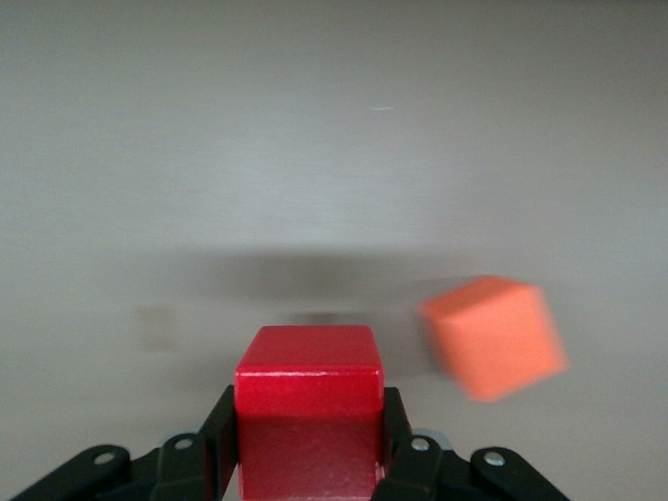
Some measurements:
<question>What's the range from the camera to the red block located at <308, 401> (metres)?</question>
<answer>0.135 metres</answer>
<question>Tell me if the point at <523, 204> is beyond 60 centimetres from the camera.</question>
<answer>no</answer>
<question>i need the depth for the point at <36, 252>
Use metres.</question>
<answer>0.243 metres</answer>
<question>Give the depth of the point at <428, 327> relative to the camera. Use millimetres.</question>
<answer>261 millimetres</answer>
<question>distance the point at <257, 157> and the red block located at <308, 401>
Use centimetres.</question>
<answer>16.2 centimetres</answer>
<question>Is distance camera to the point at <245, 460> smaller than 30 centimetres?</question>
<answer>yes</answer>
